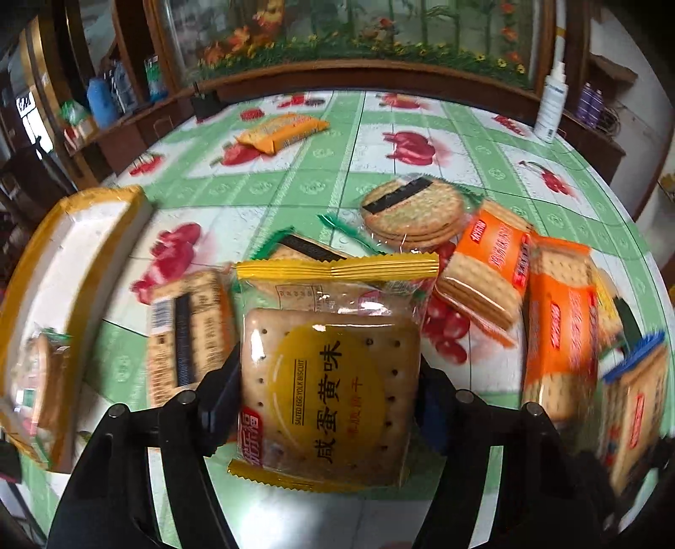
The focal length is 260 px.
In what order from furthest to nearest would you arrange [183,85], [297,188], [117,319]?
[183,85], [297,188], [117,319]

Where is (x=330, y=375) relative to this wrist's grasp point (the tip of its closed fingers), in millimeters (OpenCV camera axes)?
(2, -2, -49)

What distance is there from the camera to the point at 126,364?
0.460 ft

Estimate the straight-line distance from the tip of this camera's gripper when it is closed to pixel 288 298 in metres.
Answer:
0.04

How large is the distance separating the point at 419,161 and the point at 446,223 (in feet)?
0.45

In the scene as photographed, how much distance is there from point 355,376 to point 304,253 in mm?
90

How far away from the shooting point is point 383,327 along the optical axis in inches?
3.35

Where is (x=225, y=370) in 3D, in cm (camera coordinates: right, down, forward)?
(-3.6, 3.5, 8.7)

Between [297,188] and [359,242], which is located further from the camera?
[297,188]

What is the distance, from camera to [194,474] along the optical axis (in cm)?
4.2

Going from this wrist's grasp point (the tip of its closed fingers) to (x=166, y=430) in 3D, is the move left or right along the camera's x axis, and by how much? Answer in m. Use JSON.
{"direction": "left", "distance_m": 0.044}

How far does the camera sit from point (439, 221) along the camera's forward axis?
14.8 cm

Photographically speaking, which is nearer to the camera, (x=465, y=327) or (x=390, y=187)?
(x=465, y=327)

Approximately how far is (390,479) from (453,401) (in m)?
0.04

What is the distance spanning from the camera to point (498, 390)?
112 millimetres

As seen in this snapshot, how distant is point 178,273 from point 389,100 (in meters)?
0.42

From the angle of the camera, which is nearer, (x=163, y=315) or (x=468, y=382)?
(x=468, y=382)

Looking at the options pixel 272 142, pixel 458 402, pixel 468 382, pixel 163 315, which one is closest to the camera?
pixel 458 402

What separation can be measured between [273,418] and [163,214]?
247 millimetres

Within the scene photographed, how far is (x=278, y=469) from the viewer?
3.02 inches

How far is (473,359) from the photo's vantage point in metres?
0.12

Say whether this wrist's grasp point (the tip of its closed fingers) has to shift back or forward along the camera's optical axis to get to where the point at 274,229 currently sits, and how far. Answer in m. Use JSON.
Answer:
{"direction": "forward", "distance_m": 0.069}

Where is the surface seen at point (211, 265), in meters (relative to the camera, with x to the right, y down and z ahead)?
(-0.086, -0.009, 0.185)

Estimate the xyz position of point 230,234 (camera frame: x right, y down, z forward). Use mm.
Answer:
(-77, -35, 202)

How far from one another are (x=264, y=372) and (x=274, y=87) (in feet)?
3.99

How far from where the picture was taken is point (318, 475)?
0.07m

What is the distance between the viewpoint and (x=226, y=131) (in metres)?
0.35
